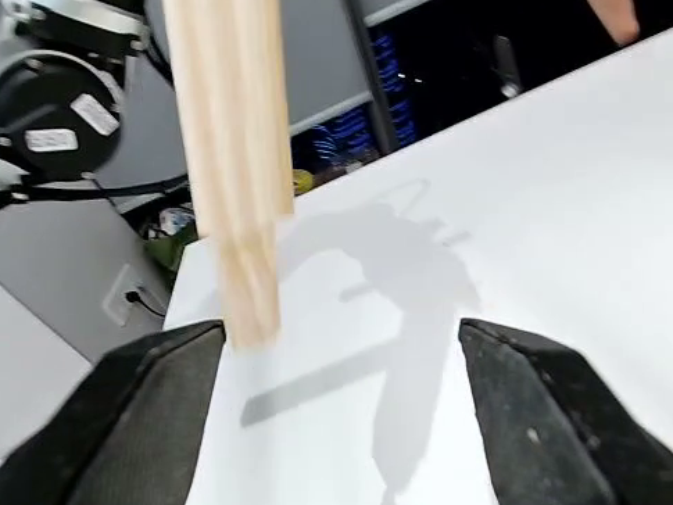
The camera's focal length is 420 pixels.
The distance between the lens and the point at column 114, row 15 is 27 centimetres.
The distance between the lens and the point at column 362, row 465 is 25 centimetres.
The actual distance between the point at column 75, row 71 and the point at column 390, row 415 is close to 28 centimetres.
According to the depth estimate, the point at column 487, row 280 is 33 centimetres from the camera.
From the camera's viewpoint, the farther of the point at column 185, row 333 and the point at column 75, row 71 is the point at column 75, row 71.
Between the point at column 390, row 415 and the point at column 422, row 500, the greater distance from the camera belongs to the point at column 390, row 415.
